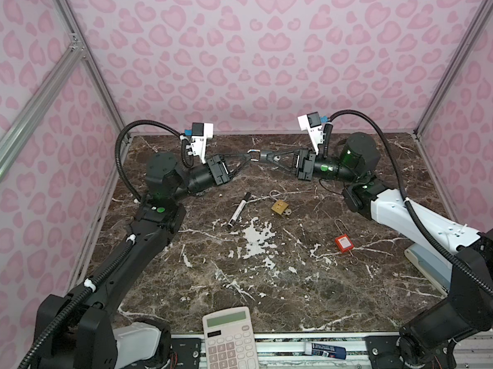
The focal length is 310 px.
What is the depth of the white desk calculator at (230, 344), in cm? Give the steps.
Physical size ≈ 11.8 cm
Edges: (205, 348), (254, 340)
Apparent size = √((254 - 205)² + (348 - 340)²) = 50 px
Distance = focal length · physical size / apparent size = 310 · 11.8 / 50 = 73.2 cm
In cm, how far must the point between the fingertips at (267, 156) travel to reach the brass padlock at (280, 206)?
34.5
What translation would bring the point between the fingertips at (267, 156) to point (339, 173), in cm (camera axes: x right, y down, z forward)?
15.4, 3.8, -3.4
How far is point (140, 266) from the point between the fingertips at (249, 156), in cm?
31.5
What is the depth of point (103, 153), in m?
1.127
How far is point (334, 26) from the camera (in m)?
0.948
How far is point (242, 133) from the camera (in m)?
1.228
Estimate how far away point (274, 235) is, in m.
0.952
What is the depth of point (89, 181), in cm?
103.3
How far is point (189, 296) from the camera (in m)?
0.839
